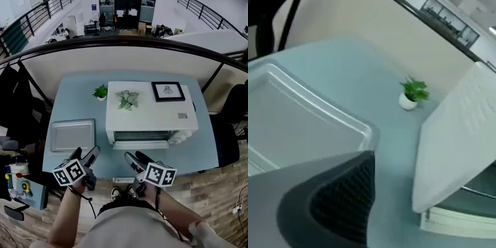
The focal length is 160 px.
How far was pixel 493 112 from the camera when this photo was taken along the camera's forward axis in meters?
0.182

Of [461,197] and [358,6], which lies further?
[358,6]

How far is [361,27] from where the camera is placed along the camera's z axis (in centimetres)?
71.7

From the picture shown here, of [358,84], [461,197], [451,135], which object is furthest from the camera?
[358,84]

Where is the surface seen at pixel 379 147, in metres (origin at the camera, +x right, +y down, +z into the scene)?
(0.017, 0.054, 0.394)

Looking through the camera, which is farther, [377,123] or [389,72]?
[389,72]

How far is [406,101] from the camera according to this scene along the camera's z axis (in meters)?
0.501

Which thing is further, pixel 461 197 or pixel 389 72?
pixel 389 72

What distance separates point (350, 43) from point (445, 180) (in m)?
0.631

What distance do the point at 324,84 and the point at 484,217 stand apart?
0.497m

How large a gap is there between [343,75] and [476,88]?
0.393 meters

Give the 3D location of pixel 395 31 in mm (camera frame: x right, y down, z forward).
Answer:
(77, -413, 667)

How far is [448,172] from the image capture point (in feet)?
0.763

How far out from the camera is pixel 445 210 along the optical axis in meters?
0.290

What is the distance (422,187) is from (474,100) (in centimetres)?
18.4

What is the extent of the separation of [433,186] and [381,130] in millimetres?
210

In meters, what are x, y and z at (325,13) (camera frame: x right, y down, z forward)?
(-0.286, -0.517, 0.747)

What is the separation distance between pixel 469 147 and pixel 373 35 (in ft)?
2.276

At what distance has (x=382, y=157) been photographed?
0.379 m

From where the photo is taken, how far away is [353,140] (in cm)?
37.6

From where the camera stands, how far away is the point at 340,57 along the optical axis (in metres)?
0.559

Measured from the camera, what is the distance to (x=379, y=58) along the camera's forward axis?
699 mm

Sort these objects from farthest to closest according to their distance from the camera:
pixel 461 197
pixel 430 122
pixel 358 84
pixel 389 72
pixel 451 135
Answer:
pixel 389 72
pixel 358 84
pixel 430 122
pixel 461 197
pixel 451 135
